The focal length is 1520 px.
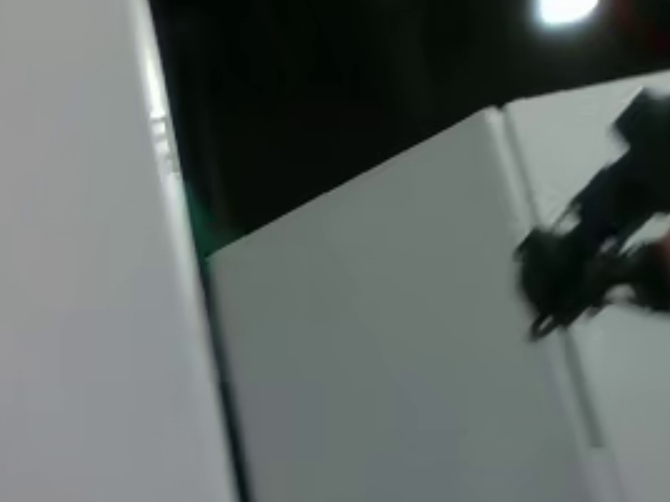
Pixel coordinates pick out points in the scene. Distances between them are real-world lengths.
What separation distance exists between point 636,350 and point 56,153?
598 millimetres

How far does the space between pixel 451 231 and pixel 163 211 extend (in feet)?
1.755

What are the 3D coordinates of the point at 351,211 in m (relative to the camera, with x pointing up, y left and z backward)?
(0.040, -0.016, -1.508)

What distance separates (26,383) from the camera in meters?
0.908

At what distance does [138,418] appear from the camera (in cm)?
89.6

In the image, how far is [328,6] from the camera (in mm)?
3411

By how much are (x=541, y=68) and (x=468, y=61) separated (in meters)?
0.179

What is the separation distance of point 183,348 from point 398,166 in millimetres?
618

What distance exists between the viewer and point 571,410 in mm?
1324

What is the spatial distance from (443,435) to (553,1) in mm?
2443

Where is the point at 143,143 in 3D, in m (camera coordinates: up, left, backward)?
(0.068, 0.121, -0.968)

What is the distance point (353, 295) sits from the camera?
1478 mm

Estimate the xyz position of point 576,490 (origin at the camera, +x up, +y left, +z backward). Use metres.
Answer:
(-0.205, -0.206, -1.308)

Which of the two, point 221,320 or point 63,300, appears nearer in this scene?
point 63,300

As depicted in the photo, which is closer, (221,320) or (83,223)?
(83,223)

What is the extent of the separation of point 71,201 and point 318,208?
1.962 feet

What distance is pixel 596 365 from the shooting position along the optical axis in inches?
52.97

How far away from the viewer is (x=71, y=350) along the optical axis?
36.01 inches

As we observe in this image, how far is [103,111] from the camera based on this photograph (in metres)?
0.980

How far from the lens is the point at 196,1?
3352 mm
